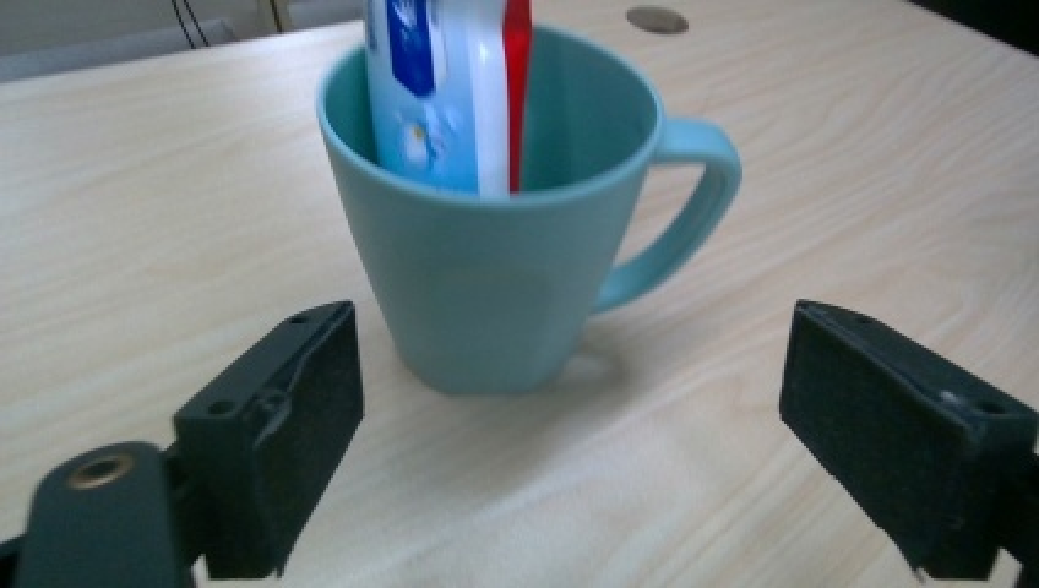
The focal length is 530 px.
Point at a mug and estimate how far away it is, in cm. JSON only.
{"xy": [491, 273], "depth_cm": 13.9}
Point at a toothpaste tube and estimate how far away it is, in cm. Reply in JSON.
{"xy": [449, 45], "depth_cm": 13.3}
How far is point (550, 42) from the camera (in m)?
0.173
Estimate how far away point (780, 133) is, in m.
0.322
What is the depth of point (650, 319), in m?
0.224
